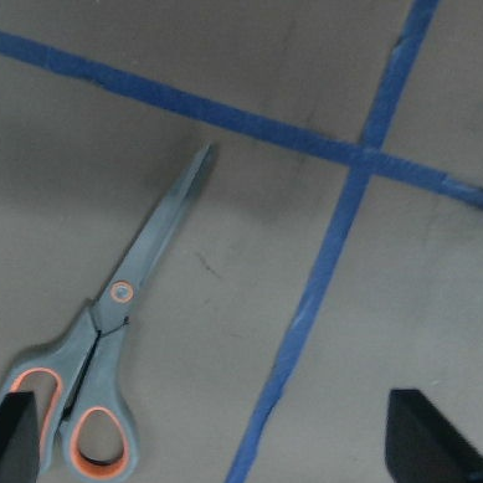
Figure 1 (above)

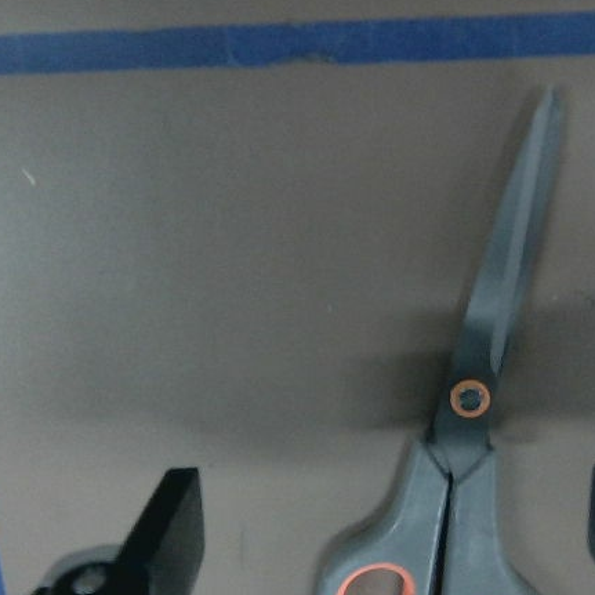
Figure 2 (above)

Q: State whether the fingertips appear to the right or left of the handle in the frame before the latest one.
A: right
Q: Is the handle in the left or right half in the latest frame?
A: right
